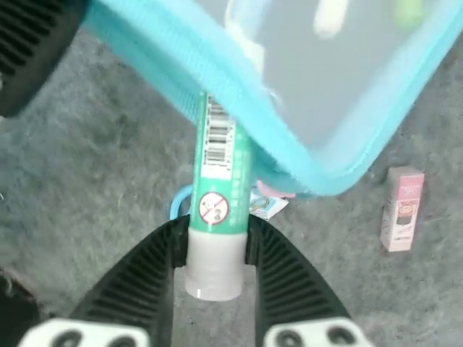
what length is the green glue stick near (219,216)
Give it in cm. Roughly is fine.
7 centimetres

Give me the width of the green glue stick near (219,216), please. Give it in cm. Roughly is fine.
2 centimetres

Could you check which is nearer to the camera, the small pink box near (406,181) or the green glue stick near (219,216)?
the green glue stick

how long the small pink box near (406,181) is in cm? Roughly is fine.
6 centimetres

